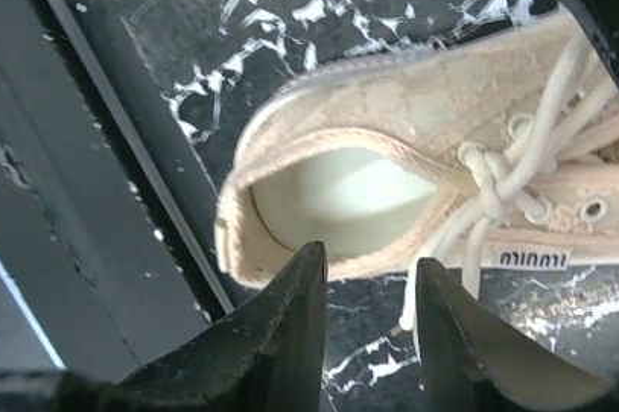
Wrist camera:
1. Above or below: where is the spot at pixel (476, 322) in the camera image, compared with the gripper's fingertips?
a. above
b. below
b. below
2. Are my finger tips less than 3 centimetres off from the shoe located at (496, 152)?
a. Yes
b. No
b. No
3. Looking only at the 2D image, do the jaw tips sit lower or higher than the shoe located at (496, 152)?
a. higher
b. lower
b. lower
